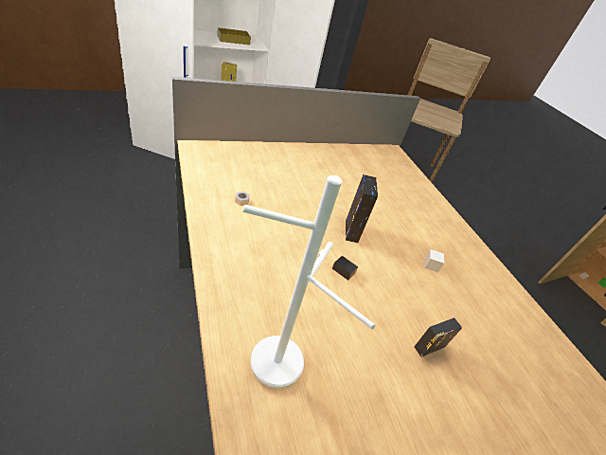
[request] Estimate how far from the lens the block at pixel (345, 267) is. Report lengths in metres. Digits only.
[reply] 0.92
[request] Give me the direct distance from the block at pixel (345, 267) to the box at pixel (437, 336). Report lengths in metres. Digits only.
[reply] 0.27
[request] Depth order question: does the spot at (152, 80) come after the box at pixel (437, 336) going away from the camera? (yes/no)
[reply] Yes
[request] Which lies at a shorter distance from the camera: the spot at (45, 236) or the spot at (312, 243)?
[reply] spot at (312, 243)
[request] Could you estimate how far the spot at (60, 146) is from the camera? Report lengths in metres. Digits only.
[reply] 2.16
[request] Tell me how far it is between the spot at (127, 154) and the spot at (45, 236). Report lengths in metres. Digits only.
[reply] 0.75
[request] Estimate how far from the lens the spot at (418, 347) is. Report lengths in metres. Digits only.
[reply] 0.81
